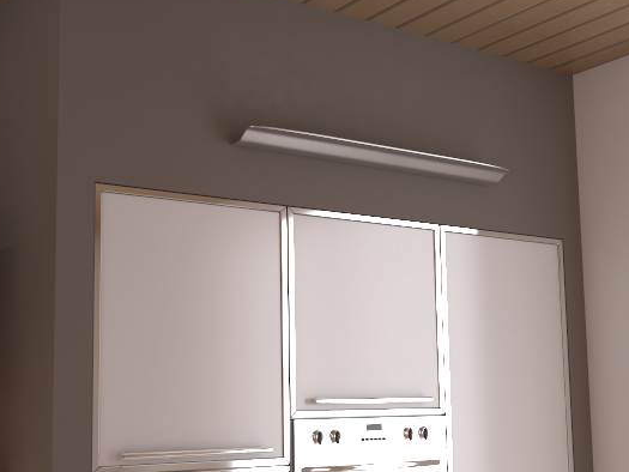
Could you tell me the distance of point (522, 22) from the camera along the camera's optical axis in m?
3.51

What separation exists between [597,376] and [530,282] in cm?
44

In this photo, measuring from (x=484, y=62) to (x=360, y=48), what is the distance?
0.56 m

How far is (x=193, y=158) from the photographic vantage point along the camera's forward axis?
307cm

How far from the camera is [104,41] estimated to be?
117 inches

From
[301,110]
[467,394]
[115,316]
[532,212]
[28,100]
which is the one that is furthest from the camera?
[532,212]

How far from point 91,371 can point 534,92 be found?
1984 millimetres

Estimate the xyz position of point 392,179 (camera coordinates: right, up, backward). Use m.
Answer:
(0.25, 0.19, -3.46)

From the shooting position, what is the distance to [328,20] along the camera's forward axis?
341 centimetres

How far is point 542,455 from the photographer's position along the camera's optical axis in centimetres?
366

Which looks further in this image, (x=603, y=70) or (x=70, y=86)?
(x=603, y=70)

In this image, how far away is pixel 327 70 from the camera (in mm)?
3382

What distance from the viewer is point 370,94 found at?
3465mm

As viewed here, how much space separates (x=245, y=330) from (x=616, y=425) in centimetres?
148

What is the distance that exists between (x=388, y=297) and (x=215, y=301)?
2.04 ft

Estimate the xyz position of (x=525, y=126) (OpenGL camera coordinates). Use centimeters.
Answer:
(77, 40, -385)

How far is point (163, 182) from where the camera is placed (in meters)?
3.00

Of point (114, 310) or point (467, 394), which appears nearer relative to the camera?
point (114, 310)

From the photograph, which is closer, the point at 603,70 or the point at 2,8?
the point at 2,8

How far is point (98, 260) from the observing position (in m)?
2.86

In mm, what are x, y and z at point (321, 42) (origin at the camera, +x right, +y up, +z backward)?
(25, 609, -3385)

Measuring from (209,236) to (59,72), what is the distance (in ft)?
1.94

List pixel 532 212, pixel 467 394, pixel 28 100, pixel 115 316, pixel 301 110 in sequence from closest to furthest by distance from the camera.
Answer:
pixel 115 316 < pixel 28 100 < pixel 301 110 < pixel 467 394 < pixel 532 212
